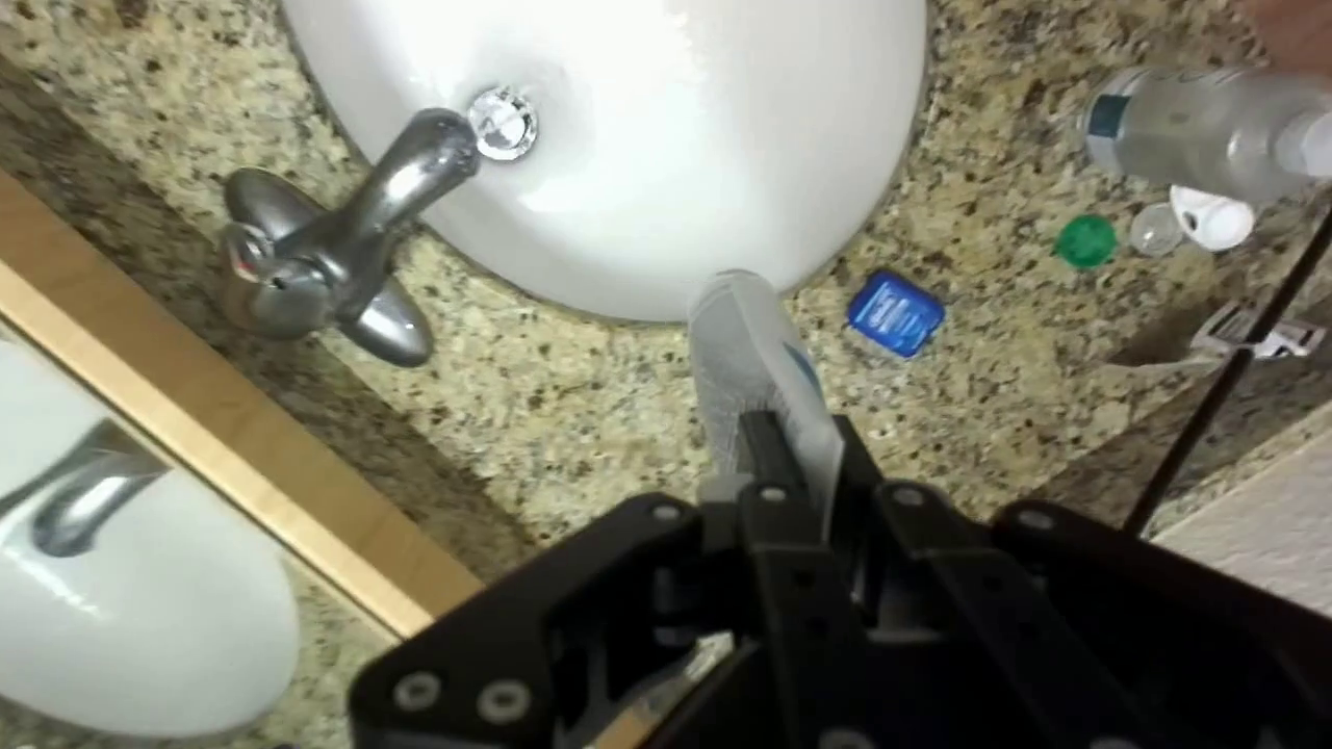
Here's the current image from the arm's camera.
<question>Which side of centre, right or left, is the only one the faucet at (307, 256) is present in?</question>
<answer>left</answer>
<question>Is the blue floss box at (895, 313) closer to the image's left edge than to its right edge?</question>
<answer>no</answer>
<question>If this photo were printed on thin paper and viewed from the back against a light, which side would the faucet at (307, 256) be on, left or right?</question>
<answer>right</answer>
